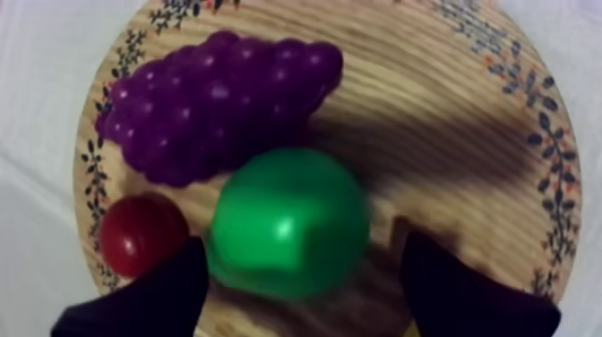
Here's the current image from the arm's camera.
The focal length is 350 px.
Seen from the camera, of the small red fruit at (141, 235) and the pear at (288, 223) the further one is the small red fruit.
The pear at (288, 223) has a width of 0.065 m.
